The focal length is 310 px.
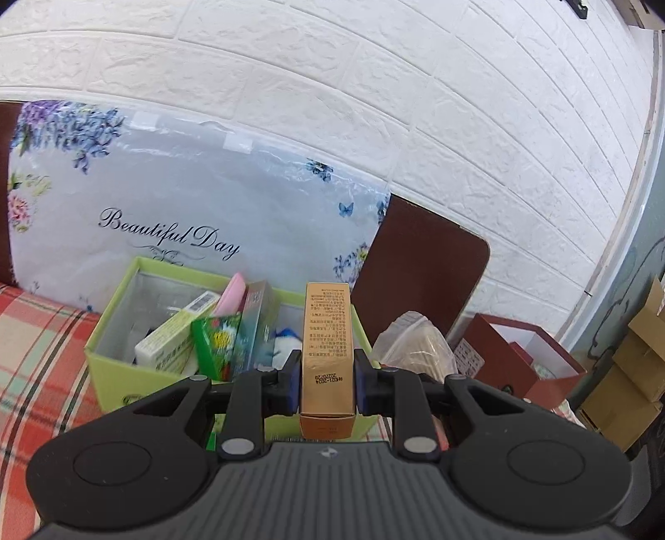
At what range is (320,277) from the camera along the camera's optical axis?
1.252 ft

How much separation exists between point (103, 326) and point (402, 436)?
0.26m

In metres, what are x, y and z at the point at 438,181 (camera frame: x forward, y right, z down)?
(0.384, 0.149, -0.136)

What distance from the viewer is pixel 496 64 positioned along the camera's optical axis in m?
0.31

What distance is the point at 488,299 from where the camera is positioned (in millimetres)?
525

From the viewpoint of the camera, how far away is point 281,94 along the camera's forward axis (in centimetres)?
28.8

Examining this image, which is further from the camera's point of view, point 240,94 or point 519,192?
point 519,192

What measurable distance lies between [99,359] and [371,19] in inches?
16.99

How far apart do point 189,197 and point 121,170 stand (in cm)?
8.6

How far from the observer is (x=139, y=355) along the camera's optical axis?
0.21m

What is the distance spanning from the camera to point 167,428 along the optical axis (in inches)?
2.40

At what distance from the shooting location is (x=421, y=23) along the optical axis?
0.27 m

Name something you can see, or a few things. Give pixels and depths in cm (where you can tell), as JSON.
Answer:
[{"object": "plaid-covered worktop", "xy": [38, 332]}, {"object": "tall gold carton", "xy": [328, 353], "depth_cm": 13.2}, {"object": "green box", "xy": [112, 345], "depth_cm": 23.6}, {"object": "floral panel", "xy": [200, 195], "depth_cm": 29.8}, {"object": "pale green carton", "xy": [175, 332], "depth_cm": 24.3}]

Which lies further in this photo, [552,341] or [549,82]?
[552,341]

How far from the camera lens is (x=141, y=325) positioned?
33.2 centimetres

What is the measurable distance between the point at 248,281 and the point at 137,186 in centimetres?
17.1

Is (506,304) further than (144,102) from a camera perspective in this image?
Yes

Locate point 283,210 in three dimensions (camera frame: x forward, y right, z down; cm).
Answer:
(33.0, -4.8, -7.8)
